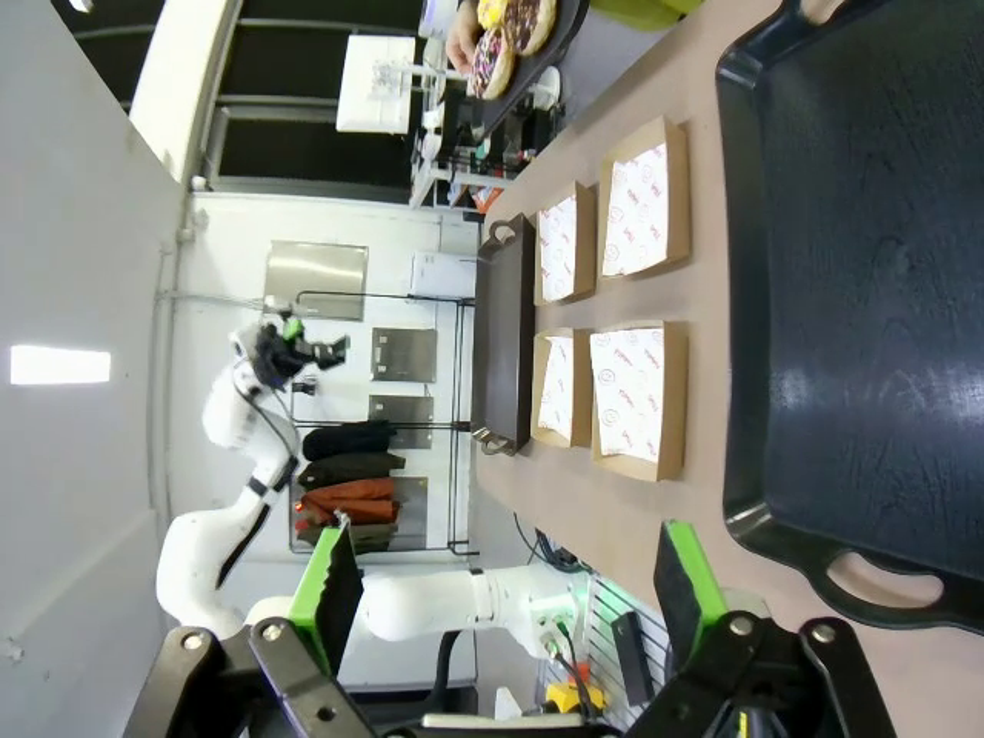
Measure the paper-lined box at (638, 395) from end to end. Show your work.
Physical size ≈ 15.1 cm
Edge pixels: (638, 322), (638, 478)
Size in pixels = 478 - 322 = 156 px
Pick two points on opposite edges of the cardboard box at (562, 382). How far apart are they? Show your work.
Physical size ≈ 15.0 cm
Edge pixels: (560, 446), (565, 330)
Size in pixels = √((565 - 560)² + (446 - 330)²) = 116 px
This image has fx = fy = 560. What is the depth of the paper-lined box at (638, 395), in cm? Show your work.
Distance from the camera = focal length · physical size / size in pixels = 560 · 15.1 / 156 = 54.2 cm
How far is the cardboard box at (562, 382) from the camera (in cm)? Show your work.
Distance from the camera = focal length · physical size / size in pixels = 560 · 15.0 / 116 = 72.4 cm
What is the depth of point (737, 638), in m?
0.087
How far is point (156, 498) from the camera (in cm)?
337.8
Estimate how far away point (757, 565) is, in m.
0.380
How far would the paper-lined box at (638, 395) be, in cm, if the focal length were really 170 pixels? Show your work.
Distance from the camera = focal length · physical size / size in pixels = 170 · 15.1 / 156 = 16.5 cm
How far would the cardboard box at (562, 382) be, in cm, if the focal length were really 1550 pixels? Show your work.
Distance from the camera = focal length · physical size / size in pixels = 1550 · 15.0 / 116 = 200.4 cm
